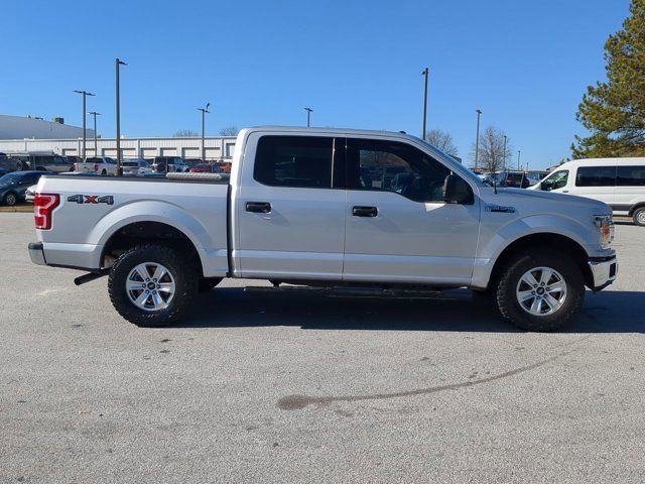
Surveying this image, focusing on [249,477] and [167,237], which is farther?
[167,237]

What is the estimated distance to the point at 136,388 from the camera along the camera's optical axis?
4.31 m

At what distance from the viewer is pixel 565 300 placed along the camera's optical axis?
230 inches

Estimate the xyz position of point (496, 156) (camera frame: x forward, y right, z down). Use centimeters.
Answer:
(5678, 1780, -872)

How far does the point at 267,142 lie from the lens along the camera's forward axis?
5879 mm

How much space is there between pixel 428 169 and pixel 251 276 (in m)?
2.19

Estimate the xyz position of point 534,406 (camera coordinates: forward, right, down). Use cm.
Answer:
(406, 155, 121)

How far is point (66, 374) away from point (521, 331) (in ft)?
14.7

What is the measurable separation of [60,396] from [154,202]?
2290 mm

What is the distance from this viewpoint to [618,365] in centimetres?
496

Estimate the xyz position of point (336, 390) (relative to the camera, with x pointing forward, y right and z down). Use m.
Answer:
(4.31, 0.11, 1.15)

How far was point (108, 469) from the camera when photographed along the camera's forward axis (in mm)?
3162

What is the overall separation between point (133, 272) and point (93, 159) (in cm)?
4826

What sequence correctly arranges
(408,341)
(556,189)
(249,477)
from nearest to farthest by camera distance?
(249,477), (408,341), (556,189)

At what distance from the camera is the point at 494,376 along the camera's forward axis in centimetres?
465

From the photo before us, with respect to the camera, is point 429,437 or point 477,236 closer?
point 429,437

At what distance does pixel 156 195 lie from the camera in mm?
5789

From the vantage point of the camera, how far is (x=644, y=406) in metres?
4.07

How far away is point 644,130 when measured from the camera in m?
27.6

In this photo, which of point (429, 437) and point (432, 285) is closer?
point (429, 437)

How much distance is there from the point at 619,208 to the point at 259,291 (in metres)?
17.2

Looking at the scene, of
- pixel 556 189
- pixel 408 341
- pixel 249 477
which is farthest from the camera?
pixel 556 189

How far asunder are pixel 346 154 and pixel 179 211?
1.84 metres
